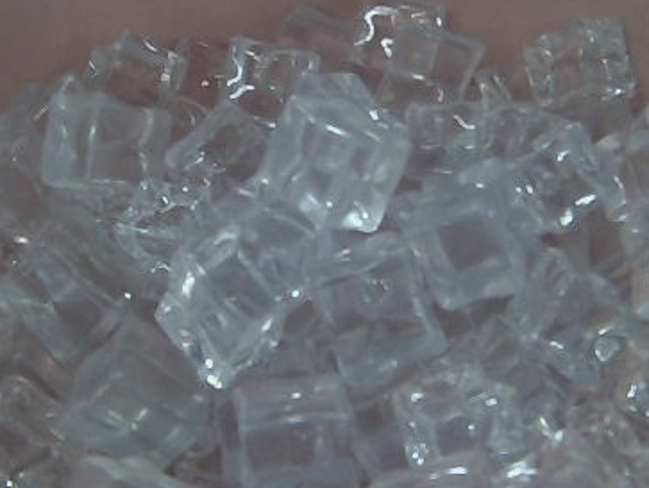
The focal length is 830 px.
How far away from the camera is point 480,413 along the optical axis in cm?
15.9

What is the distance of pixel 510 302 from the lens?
0.608 feet

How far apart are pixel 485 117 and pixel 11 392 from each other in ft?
0.415

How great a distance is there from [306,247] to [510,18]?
9.0cm

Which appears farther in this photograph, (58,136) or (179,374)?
(58,136)

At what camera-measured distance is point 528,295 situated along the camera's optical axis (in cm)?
18.2

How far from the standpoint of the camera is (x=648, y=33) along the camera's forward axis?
198 millimetres

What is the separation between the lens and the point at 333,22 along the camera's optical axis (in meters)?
0.238

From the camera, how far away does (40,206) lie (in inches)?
7.70

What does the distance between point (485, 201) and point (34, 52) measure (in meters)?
0.121

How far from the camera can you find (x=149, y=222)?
0.630 ft

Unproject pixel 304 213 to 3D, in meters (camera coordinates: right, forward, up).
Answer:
(-0.004, 0.188, 0.007)

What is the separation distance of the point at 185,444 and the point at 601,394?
0.083m

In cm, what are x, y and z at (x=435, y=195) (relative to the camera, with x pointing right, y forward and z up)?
(2.6, 19.4, 1.1)

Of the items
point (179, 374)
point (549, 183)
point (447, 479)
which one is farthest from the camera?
point (549, 183)

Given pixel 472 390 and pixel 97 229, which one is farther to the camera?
pixel 97 229

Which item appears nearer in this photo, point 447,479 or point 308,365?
point 447,479

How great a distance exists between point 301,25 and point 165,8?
0.128ft

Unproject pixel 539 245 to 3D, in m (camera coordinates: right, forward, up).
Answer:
(0.048, 0.188, 0.000)

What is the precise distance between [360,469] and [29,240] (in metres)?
0.091

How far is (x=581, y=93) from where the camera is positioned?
209 mm

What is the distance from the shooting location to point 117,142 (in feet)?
0.653

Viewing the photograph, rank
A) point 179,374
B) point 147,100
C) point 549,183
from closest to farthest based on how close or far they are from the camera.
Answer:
point 179,374
point 549,183
point 147,100
